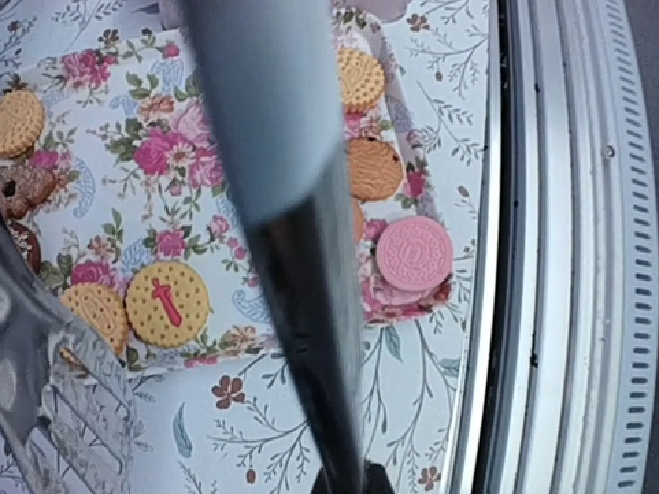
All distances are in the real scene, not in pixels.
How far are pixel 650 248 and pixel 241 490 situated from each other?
0.334 meters

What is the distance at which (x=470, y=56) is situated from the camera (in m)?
0.318

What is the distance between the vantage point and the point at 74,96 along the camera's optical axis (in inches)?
10.75

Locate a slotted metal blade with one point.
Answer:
(66, 430)

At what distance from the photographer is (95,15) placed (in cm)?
29.1

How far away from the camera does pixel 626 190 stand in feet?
1.017

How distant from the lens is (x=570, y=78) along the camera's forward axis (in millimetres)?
327

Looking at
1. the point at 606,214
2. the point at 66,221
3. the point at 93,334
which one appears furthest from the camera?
the point at 606,214

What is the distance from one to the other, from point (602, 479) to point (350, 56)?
1.113ft

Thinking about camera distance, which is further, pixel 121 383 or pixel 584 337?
pixel 584 337

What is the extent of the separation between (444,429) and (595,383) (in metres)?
0.115

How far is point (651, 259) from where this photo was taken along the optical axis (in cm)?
30.1

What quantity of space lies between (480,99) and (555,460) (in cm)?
25.7

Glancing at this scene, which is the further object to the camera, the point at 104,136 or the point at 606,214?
the point at 606,214

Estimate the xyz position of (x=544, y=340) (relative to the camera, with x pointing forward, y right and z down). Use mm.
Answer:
(279, 140, 61)

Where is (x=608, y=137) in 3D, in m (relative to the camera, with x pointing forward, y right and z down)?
(0.319, 0.221, -0.088)

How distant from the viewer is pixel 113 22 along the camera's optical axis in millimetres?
291

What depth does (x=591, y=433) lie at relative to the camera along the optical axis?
0.874 feet
